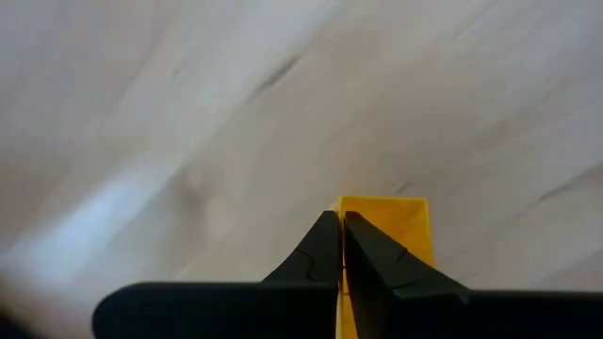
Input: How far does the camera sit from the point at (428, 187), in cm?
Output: The point at (428, 187) sits about 16.3 centimeters away.
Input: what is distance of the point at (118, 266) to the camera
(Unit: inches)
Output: Somewhere near 8.4 inches.
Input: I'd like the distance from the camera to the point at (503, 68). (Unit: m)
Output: The point at (503, 68) sits about 0.137 meters away.
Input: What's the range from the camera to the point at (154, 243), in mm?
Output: Roughly 202 millimeters from the viewpoint.
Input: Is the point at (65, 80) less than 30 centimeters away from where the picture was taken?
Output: yes
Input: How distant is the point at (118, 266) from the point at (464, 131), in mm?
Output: Roughly 236 millimeters in a straight line.
